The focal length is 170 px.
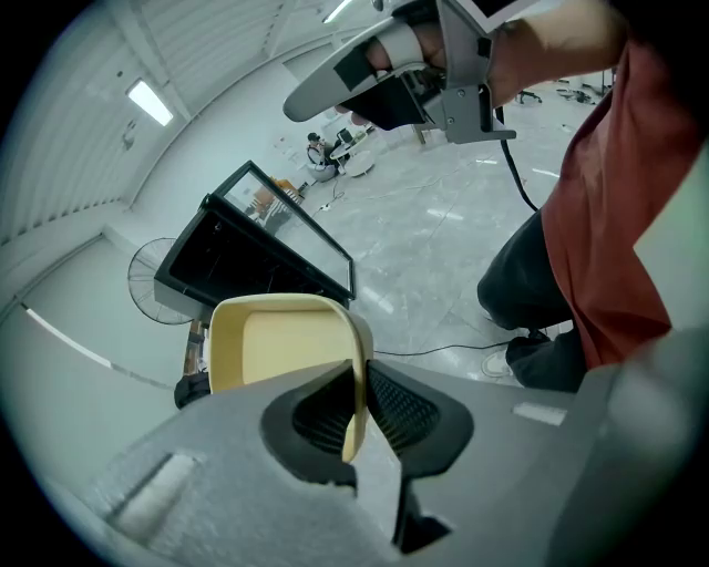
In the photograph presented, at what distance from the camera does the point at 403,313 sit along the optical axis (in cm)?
98.6

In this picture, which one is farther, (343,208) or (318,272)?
(343,208)

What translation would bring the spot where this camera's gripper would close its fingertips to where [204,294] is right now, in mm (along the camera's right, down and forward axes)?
(-522, -5, 339)

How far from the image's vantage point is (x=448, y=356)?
750mm

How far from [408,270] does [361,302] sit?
397mm

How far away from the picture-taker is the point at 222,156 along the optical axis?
2.16 metres

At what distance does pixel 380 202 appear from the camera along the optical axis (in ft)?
5.40

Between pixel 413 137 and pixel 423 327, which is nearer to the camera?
pixel 423 327

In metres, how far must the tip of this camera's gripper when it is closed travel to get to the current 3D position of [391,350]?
0.91

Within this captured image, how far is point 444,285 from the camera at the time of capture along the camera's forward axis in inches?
36.45

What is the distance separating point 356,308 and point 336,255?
1.415ft

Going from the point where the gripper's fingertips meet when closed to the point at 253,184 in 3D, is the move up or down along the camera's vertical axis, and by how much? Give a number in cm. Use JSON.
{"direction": "up", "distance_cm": 55.2}

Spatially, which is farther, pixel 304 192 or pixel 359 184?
pixel 304 192

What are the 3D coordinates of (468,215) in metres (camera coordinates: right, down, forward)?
(0.807, -0.467, 1.037)

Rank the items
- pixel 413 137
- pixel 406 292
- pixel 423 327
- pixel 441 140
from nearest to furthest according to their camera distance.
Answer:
pixel 423 327
pixel 406 292
pixel 441 140
pixel 413 137

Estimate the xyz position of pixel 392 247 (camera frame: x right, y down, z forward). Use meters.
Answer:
(0.282, -0.252, 1.272)

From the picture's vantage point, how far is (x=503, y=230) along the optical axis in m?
0.85

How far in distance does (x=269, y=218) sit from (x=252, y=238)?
16.6 cm

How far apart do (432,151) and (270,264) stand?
218.1cm

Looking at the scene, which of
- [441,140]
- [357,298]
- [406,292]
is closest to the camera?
[406,292]

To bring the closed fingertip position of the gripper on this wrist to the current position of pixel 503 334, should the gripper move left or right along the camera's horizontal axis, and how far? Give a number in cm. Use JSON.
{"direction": "right", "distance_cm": 71.4}

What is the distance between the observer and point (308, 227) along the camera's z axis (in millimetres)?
1060

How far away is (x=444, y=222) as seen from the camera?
3.669 ft

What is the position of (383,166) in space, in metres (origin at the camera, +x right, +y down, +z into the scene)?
(0.371, -1.540, 2.004)

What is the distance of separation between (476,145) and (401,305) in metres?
1.96

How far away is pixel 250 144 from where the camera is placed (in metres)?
2.31

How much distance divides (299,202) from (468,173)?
2821 mm
